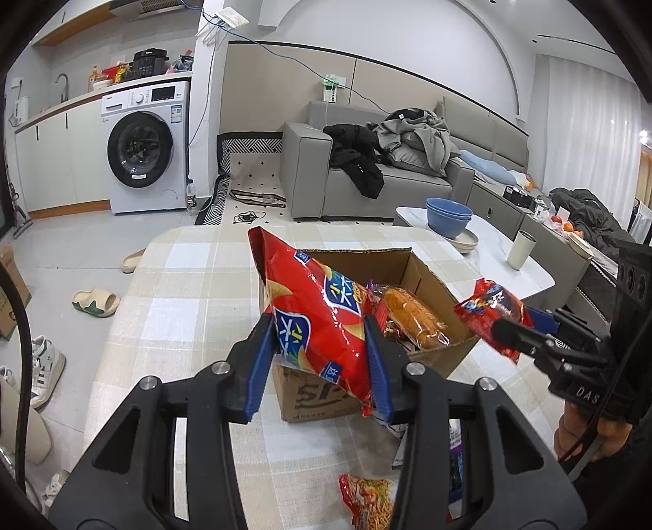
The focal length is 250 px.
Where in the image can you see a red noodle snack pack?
(367, 502)

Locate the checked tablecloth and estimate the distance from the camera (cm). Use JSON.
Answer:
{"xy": [192, 285], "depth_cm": 45.3}

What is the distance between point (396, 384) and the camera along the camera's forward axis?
72 millimetres

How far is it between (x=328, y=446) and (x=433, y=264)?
505mm

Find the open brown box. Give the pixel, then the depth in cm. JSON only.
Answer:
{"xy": [424, 277], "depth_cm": 38.3}

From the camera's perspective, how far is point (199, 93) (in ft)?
4.721

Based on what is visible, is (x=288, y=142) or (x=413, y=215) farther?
(x=288, y=142)

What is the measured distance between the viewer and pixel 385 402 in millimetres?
68

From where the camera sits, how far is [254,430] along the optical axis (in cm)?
23.7

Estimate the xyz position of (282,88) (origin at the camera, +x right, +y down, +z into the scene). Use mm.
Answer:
(-421, -1936, 2359)

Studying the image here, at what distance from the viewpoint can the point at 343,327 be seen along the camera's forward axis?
0.102 meters

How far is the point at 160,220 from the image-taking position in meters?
1.786

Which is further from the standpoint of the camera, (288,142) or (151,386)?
(288,142)

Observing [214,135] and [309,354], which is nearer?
[309,354]

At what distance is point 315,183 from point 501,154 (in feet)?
11.899

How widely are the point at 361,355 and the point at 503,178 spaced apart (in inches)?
138.71

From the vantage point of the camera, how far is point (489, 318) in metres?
0.186

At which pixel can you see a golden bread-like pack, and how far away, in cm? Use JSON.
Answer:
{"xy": [412, 318], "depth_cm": 31.5}

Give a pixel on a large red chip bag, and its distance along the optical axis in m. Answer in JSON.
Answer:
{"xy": [314, 318], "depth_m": 0.103}

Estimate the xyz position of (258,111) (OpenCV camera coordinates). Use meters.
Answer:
(-0.696, -1.680, 2.449)

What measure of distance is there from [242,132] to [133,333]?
8.733 ft

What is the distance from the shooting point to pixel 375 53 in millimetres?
2248
